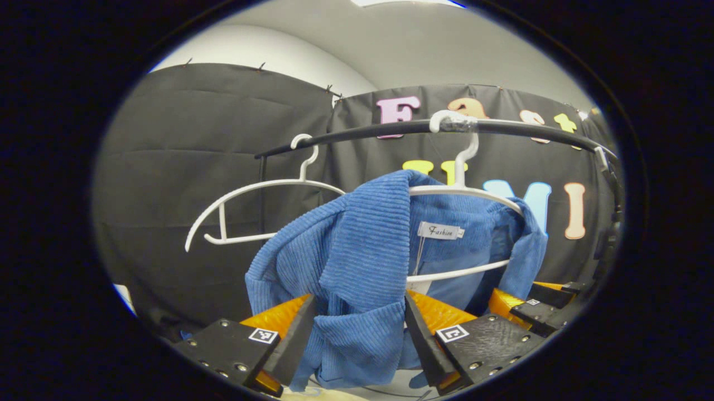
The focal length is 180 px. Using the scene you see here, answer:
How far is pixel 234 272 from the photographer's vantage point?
27.54 inches

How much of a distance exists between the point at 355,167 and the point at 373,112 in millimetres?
452

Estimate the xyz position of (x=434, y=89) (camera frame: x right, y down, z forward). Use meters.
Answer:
(0.487, -0.803, 0.816)

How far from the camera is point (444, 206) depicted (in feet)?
0.540

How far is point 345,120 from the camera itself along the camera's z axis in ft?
3.588

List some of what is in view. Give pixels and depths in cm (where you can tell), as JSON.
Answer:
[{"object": "black rail", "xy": [362, 133], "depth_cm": 22.5}, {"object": "white neck label", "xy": [440, 230], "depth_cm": 15.8}, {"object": "white hanger", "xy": [474, 192]}, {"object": "blue ribbed garment", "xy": [357, 262], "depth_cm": 11.3}]

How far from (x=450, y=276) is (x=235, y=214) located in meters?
0.875

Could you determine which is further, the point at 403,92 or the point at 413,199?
the point at 403,92

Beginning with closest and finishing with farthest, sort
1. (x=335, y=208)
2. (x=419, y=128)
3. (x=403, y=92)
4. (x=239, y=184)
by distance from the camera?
1. (x=335, y=208)
2. (x=419, y=128)
3. (x=239, y=184)
4. (x=403, y=92)

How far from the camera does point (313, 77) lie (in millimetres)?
1290

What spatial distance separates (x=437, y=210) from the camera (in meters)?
0.161

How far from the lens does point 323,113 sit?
111.0 centimetres

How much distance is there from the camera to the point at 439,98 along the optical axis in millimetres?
807

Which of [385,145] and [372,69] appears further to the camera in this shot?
[372,69]

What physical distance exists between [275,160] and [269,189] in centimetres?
18.1

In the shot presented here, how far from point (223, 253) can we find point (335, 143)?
964 mm

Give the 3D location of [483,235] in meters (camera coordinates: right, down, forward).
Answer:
(0.144, 0.042, 0.162)

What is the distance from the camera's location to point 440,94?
2.617 ft
